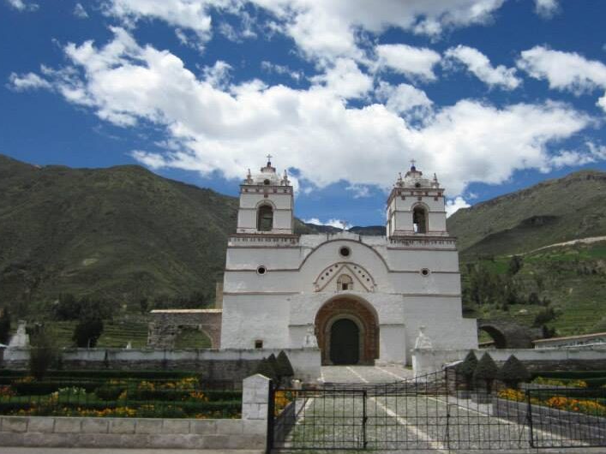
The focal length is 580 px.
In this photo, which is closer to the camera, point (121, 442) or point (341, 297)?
point (121, 442)

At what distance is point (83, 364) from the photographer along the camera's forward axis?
2096 cm

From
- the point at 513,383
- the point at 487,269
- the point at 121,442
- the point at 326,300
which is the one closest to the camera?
the point at 121,442

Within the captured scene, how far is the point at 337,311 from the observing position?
93.8ft

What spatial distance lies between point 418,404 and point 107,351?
11.8 m

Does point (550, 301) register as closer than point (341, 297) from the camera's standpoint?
No

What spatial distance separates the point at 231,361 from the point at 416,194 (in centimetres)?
1544

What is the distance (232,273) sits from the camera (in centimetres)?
2919

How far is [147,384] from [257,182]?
17948mm

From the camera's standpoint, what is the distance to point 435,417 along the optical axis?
1160 centimetres

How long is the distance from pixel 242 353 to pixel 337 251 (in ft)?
34.2

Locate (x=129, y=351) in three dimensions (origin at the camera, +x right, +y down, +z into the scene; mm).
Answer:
(-6174, 4451, 21059)

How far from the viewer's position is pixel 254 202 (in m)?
30.9

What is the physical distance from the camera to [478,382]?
14948 millimetres

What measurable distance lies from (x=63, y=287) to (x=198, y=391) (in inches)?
2673

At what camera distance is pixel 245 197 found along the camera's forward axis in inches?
1223

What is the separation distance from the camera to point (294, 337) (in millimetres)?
26651

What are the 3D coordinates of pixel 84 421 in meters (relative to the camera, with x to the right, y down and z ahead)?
(-3.52, 3.16, 9.61)

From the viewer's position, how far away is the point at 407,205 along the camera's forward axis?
3100 centimetres

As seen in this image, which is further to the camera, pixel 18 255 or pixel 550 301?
pixel 18 255

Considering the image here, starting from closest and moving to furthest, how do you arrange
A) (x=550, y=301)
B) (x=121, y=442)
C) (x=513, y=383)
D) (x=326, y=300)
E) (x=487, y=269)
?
1. (x=121, y=442)
2. (x=513, y=383)
3. (x=326, y=300)
4. (x=550, y=301)
5. (x=487, y=269)

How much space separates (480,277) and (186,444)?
61757mm

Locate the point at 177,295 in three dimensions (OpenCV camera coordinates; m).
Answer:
(-15.39, 8.44, 72.62)
